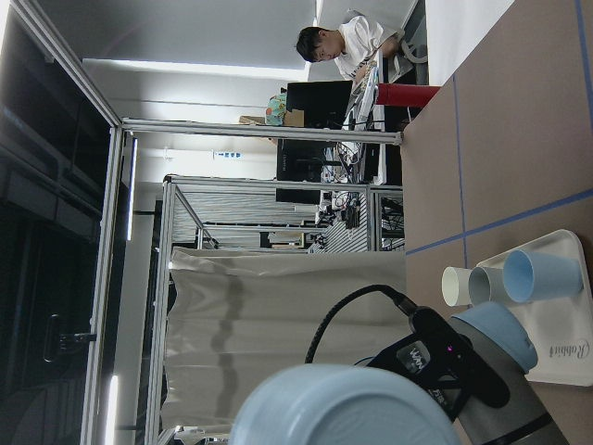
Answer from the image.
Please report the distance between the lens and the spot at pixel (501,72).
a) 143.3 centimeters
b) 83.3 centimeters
b)
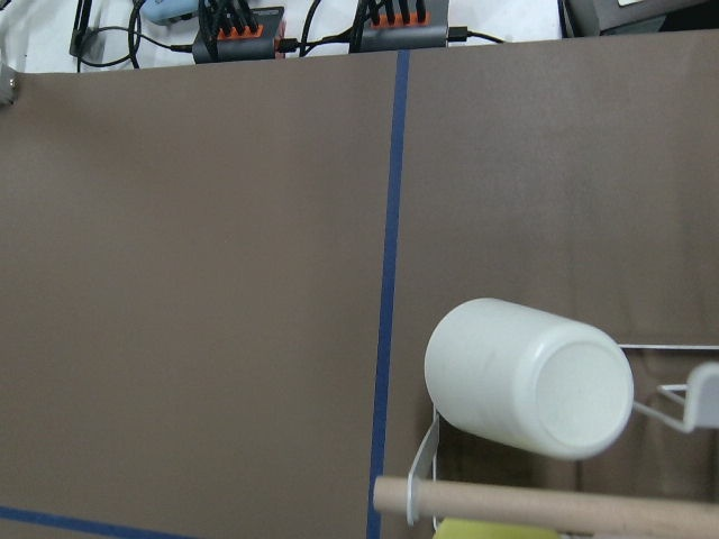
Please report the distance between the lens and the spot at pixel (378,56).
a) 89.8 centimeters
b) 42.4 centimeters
b)
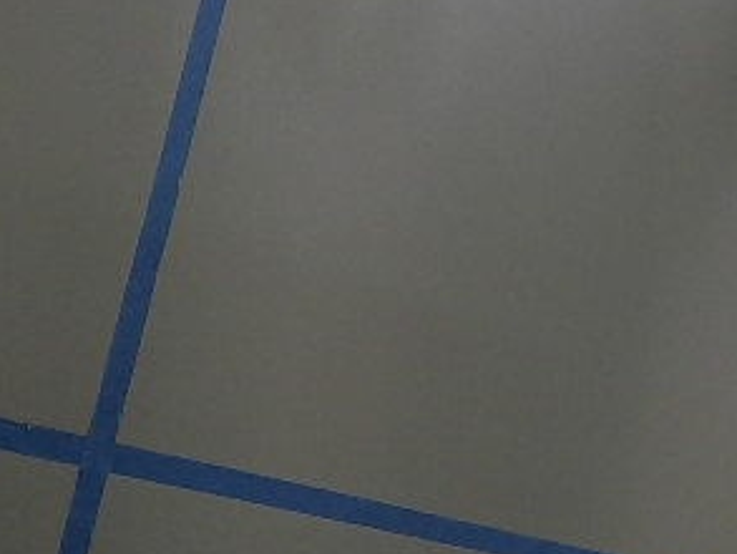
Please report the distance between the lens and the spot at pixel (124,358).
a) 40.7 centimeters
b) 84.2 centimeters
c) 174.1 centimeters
a)
